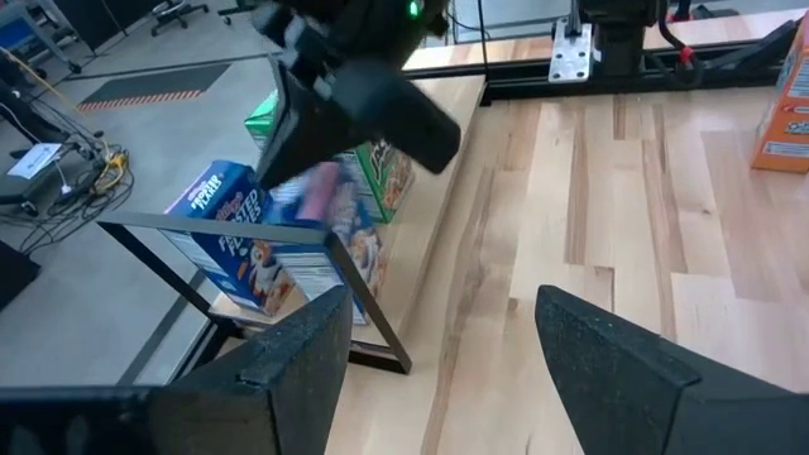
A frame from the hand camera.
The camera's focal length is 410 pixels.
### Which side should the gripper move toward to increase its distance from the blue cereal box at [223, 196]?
right

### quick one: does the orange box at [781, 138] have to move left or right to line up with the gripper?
left

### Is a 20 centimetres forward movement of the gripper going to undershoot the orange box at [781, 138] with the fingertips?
yes

